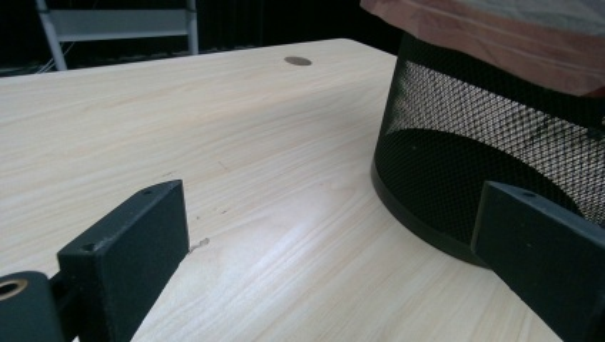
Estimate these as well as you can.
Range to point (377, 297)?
around 20.0cm
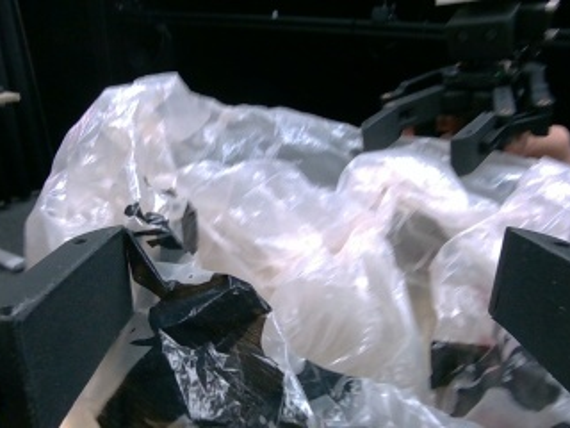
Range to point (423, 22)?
around 106.6cm
